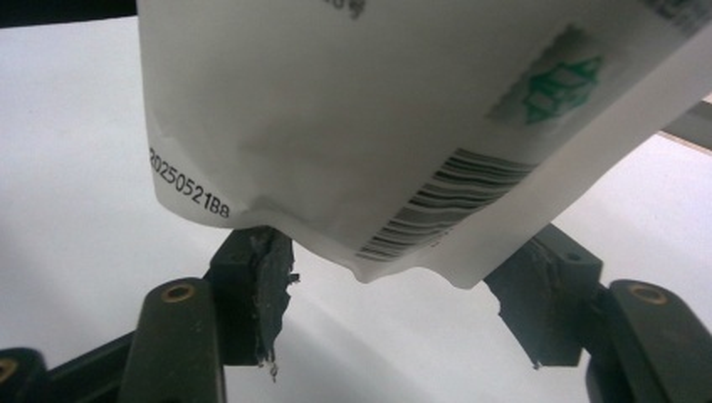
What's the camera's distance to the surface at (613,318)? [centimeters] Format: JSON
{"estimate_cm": 6.2}

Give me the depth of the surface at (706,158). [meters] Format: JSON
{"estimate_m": 0.326}

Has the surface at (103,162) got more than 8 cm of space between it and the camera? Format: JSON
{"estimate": true}

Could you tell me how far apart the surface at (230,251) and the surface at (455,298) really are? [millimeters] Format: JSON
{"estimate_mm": 124}

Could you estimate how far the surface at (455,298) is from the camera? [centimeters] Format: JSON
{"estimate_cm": 16.9}

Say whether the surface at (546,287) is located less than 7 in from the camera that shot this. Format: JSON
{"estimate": true}

